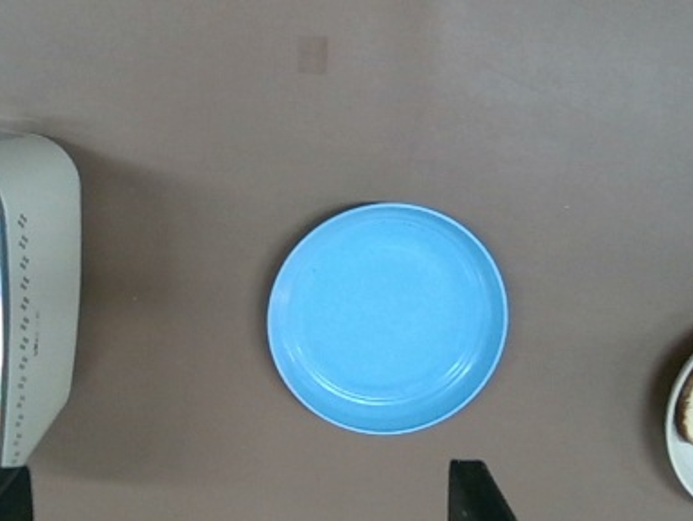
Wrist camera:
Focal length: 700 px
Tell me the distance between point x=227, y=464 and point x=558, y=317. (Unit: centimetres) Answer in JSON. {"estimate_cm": 32}
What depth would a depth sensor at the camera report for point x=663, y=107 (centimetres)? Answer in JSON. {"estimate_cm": 60}
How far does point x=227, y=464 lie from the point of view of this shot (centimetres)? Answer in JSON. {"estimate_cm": 63}
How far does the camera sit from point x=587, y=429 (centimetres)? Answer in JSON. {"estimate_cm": 66}
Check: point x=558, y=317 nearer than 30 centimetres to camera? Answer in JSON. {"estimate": false}
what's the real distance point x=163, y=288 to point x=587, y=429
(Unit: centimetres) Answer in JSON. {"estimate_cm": 40}
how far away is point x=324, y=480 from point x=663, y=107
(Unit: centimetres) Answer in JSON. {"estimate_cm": 43}
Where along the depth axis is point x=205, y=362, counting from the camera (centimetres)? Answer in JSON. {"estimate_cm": 61}
